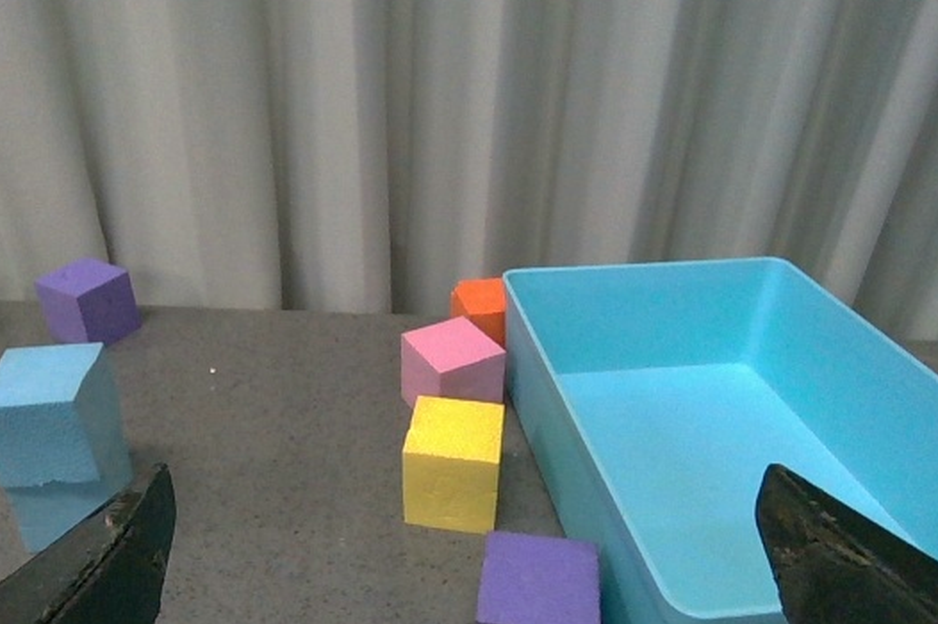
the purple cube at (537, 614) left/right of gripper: right
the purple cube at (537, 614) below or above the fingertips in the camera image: below
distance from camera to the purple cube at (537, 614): 33.5cm
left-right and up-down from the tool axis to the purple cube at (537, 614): right: 6.0cm, then down: 21.7cm
